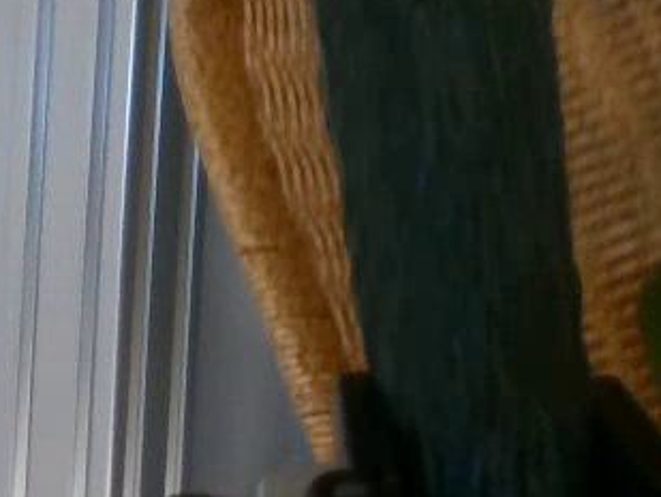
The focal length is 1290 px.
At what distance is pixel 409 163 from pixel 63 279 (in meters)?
0.328

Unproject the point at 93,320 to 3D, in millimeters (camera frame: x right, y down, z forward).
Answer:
(-84, 25, 452)

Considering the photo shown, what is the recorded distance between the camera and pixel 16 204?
46.8 cm

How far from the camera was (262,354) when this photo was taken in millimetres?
453

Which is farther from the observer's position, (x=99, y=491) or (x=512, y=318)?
(x=99, y=491)

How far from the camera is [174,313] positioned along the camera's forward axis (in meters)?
0.456

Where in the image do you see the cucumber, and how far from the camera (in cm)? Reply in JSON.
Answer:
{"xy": [428, 95], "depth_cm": 15.0}

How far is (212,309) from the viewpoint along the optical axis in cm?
46.1

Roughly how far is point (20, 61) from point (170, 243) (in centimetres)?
8.6

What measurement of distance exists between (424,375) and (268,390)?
304mm

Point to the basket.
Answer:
[244,31]

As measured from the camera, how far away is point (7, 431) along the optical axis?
48.0 centimetres

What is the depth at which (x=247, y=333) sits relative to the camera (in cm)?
45.6

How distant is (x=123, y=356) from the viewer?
1.475 feet

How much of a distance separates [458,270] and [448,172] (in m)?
0.011

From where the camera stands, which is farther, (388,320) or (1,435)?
(1,435)

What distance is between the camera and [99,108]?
445mm

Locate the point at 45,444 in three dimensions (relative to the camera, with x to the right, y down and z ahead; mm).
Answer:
(-105, 72, 473)

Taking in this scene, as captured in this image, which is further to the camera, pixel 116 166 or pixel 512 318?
pixel 116 166
